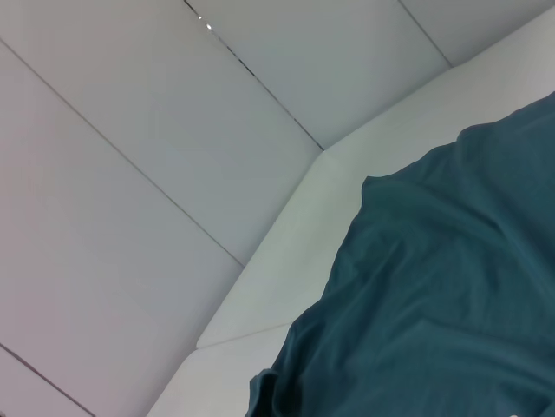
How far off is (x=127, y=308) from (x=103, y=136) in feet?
1.06

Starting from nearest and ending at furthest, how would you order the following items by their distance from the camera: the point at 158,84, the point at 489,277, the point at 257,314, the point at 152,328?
the point at 489,277
the point at 257,314
the point at 152,328
the point at 158,84

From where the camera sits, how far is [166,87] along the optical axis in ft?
3.58

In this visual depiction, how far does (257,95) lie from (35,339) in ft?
2.24

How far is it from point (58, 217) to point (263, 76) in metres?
0.56

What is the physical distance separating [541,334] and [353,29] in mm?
784

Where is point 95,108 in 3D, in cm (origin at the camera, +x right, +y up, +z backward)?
(-35.1, 19.3, -99.6)

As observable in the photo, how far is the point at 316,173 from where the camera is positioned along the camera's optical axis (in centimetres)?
117.0

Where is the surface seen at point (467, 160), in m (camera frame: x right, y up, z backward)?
(0.220, 0.060, -0.626)

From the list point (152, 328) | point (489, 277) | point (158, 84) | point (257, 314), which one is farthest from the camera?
point (158, 84)

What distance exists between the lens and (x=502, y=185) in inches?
21.13

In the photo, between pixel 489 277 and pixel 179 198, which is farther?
pixel 179 198

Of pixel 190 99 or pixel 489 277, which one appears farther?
pixel 190 99

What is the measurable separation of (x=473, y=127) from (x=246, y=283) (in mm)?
497

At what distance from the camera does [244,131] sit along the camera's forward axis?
117.2 cm

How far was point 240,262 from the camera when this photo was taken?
1.09 m

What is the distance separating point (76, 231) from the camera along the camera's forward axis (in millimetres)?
922

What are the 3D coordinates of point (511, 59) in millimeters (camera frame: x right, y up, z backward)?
(341, 226, -792)

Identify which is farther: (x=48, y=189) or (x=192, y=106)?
(x=192, y=106)

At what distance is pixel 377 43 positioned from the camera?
3.331ft

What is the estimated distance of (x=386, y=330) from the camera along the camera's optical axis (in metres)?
0.52

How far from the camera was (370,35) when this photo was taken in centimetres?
101.0

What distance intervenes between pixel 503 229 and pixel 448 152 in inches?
9.57
